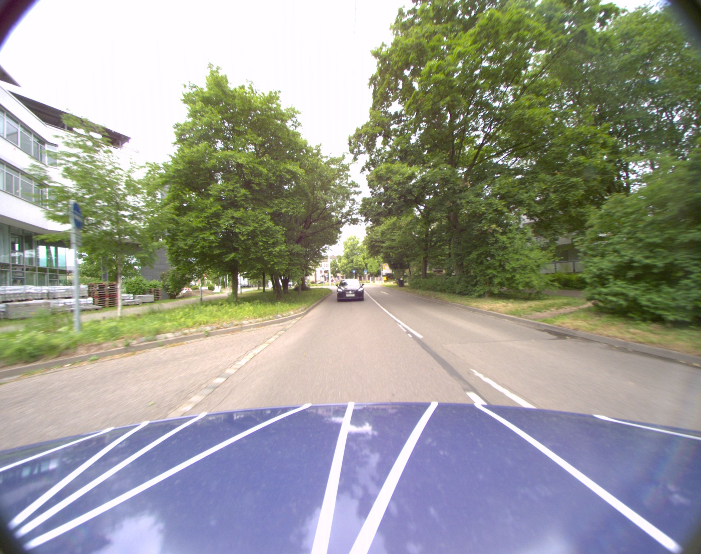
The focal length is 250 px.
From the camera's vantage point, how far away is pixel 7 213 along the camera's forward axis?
1602 centimetres

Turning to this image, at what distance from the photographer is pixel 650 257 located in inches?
209

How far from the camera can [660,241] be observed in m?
5.57

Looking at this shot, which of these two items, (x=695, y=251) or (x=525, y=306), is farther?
(x=525, y=306)

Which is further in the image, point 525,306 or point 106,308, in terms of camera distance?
point 106,308

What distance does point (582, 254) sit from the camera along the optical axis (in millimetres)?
7495

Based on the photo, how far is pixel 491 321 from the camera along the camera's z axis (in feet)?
29.1

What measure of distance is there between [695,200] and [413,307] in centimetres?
993

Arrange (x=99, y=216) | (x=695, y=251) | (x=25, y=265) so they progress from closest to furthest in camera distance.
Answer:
(x=695, y=251), (x=99, y=216), (x=25, y=265)

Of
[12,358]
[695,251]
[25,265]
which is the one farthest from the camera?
[25,265]

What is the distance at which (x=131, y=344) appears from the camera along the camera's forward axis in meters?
5.35

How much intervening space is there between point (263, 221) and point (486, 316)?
1012cm

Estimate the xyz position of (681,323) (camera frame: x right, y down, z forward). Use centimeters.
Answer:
(652, 85, 486)

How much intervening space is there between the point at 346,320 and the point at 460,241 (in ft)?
29.8

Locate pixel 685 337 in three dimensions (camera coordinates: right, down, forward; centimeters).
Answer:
(661, 115, 487)

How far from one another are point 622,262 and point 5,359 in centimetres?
1209

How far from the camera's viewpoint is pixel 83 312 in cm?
1470

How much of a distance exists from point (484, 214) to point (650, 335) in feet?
20.0

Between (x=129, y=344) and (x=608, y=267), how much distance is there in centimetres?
1151

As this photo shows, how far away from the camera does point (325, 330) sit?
26.4 ft

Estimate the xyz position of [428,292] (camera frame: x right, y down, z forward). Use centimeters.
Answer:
(590, 101, 1889)

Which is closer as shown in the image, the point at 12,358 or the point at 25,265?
the point at 12,358

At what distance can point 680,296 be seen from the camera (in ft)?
16.6
